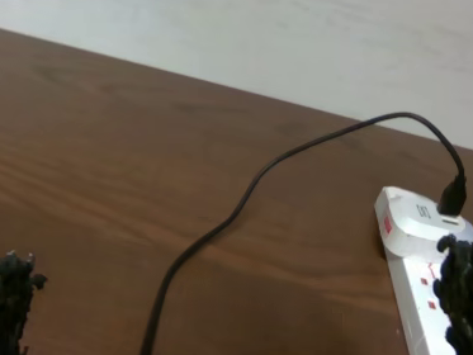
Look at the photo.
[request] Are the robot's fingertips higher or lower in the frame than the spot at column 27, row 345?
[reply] In the frame, the robot's fingertips appear higher than the spot at column 27, row 345.
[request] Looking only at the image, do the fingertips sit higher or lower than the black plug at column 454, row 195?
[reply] In the image, the fingertips appear lower than the black plug at column 454, row 195.
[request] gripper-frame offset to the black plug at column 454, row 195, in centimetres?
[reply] Using the gripper's own axes, the move from the fingertips to the black plug at column 454, row 195 is 18.4 cm to the right, 10.8 cm down and 21.2 cm forward.
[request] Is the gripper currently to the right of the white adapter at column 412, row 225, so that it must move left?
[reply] no
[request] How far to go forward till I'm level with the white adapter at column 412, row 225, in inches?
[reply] It's 7.7 in.
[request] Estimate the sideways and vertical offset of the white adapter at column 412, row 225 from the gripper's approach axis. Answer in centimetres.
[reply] It's 14.7 cm to the right and 12.5 cm down in the gripper's frame.
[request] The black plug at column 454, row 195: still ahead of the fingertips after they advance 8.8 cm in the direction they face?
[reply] yes
